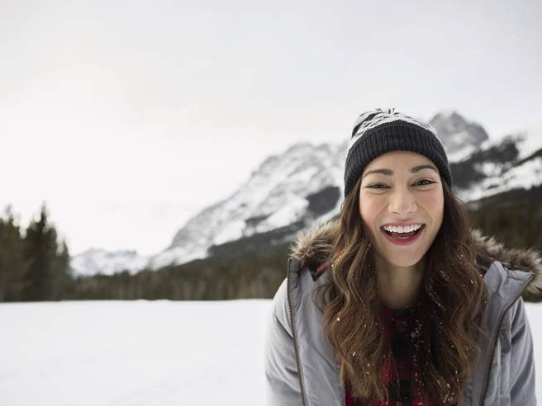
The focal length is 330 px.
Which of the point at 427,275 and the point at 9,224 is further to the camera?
the point at 9,224

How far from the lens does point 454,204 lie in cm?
179

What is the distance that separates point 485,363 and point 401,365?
1.25 feet

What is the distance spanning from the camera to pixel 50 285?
112 ft

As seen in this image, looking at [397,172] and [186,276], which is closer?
[397,172]

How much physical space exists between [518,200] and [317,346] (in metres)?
66.7

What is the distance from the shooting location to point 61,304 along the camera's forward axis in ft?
57.8

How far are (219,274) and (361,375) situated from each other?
5320 centimetres

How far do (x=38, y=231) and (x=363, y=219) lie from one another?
141 feet

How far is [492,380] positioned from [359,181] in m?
1.13

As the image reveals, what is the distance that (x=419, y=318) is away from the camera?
1822 millimetres

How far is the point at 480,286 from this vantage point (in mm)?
1684

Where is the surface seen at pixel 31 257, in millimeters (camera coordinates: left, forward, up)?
(25714, 33678, -5912)

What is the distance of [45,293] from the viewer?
33.9m

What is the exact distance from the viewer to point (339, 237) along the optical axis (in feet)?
5.84

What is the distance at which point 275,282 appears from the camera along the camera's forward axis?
1704 inches

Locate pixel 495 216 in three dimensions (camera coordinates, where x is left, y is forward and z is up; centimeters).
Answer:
(-2417, 3688, -150)

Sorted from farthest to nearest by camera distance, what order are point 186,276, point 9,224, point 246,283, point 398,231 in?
point 186,276 → point 246,283 → point 9,224 → point 398,231

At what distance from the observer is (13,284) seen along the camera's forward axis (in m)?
31.6

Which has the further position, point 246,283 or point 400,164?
point 246,283

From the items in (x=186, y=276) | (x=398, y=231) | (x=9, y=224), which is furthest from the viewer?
(x=186, y=276)

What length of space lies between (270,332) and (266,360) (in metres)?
0.17

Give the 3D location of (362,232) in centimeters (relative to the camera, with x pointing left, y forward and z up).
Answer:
(-47, 174, -15)
